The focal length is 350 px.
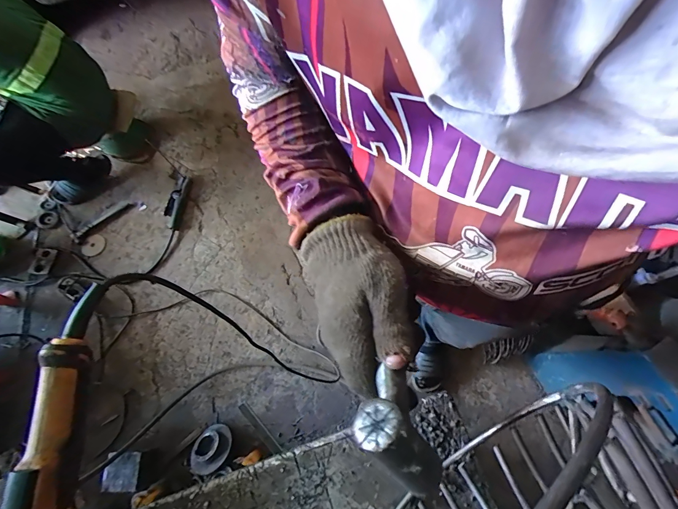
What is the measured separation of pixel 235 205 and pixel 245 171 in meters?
0.153

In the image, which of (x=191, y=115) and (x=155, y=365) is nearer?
(x=155, y=365)

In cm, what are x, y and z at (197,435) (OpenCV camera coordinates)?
(-44.0, 56.3, 109.2)

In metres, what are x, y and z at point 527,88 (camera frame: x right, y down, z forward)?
(0.083, -0.073, 0.154)

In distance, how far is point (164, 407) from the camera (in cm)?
111.0

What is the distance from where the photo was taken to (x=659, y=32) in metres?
0.127

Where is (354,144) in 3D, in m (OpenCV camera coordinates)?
(0.013, -0.095, 0.305)

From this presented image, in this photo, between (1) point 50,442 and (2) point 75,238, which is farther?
(2) point 75,238

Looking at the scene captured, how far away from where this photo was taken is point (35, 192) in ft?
4.270

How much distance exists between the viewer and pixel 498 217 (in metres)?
0.237

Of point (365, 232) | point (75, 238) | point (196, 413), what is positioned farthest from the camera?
point (75, 238)

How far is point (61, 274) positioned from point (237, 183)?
689 millimetres

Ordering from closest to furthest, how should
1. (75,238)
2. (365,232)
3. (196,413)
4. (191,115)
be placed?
(365,232) → (196,413) → (75,238) → (191,115)

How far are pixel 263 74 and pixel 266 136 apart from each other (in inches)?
2.04

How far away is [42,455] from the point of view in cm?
26.4

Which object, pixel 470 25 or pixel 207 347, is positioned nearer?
pixel 470 25

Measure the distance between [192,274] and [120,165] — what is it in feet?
1.824

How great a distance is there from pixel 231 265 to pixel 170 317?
0.271m

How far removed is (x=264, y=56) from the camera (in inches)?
11.41

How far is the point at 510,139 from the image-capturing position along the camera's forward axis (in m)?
0.175

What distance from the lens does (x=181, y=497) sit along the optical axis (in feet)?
0.950

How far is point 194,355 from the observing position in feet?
3.873

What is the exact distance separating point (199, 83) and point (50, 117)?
68.6 centimetres
